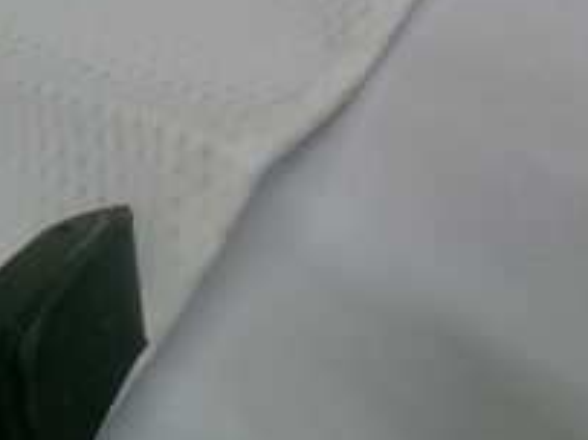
### Please estimate how far point (479, 435) lies from point (201, 403). I need it in metres.
Approx. 0.055 m

### Figure out whether point (210, 114) or point (221, 13) is nearer the camera.
Point (210, 114)

### Report the depth value at point (65, 56). I need it in metres.
Approx. 0.181 m

### What depth would a depth sensor at the camera report for point (308, 137)? I need it in metres.
Approx. 0.157 m

### What is the distance between point (308, 137) and point (210, 114), measured point to point? I need it in metres.
Approx. 0.025 m

### Which of point (479, 435) and point (267, 288) is at the greater distance from the camera?
Point (267, 288)

